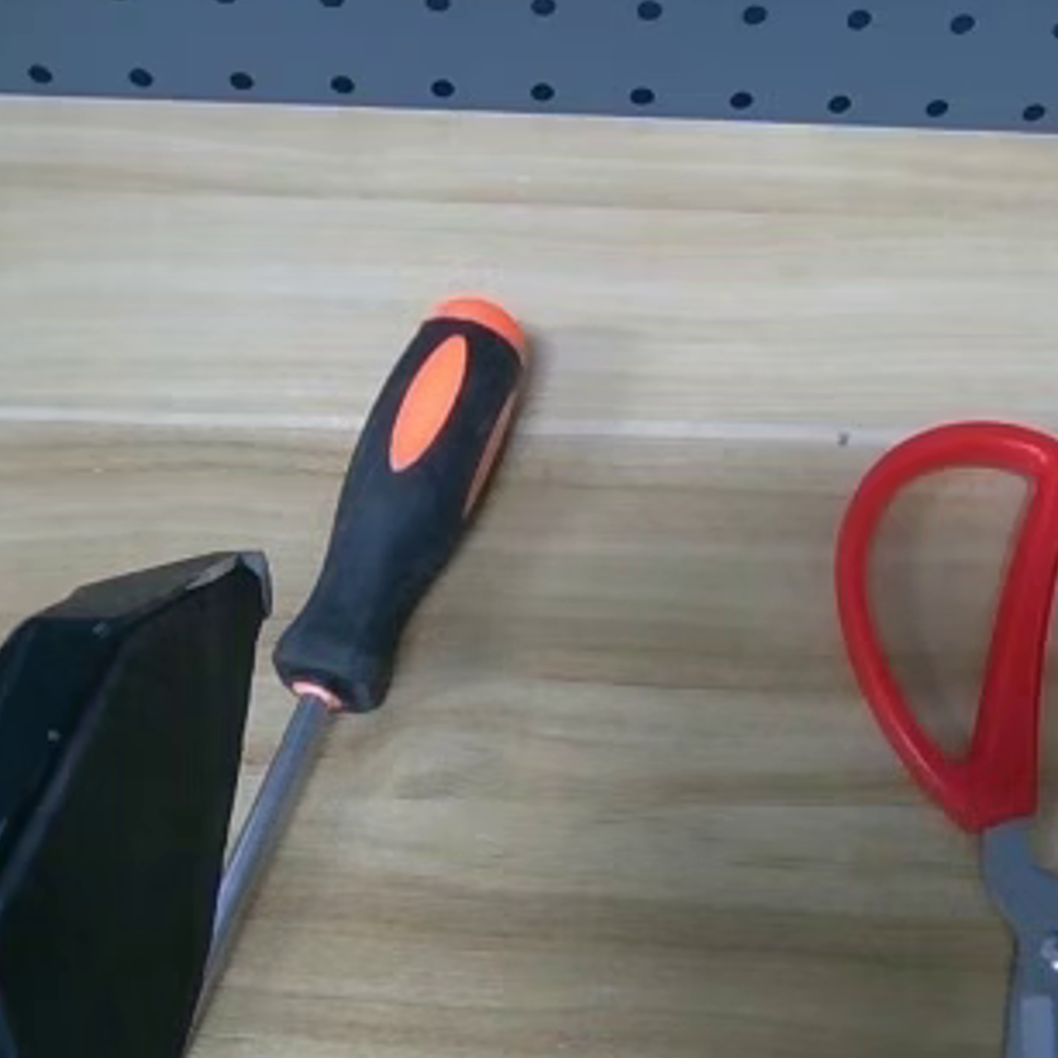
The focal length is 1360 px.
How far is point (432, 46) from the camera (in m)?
0.33
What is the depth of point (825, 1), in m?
0.32
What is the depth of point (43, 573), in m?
0.25
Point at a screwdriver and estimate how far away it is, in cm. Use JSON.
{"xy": [398, 515], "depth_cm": 24.3}
